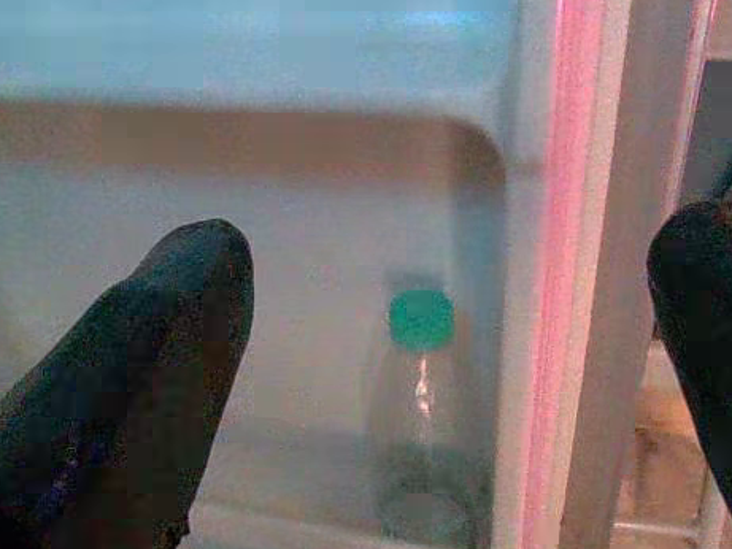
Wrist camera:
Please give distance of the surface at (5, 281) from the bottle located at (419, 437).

24.4 centimetres

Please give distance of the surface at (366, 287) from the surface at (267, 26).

12.3 centimetres

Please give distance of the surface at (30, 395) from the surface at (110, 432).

0.9 centimetres

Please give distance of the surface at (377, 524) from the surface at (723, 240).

28.8 centimetres

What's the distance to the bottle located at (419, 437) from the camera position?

32.2 centimetres

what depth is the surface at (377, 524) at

33.6 centimetres

